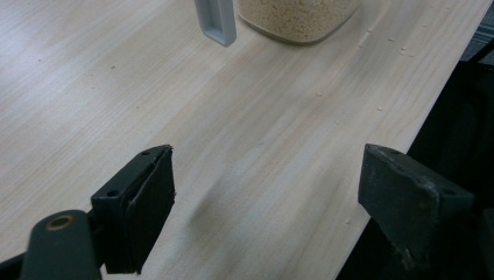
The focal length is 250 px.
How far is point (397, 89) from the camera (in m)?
0.135
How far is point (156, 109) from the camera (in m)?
0.147
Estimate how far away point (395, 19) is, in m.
0.160
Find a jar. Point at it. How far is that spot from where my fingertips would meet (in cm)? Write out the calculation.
Where the fingertips would meet: pixel (268, 157), depth ≈ 11.4 cm
Jar: pixel (297, 20), depth ≈ 14.3 cm
Ahead = object depth - fingertip depth = 14.3 - 11.4 = 2.9 cm
Right of the fingertips ≈ 1.9 cm
Down from the fingertips ≈ -7.6 cm
Straight-line distance = √(ahead² + right² + down²) = √(2.9² + 1.9² + (-7.6)²) = 8.4 cm
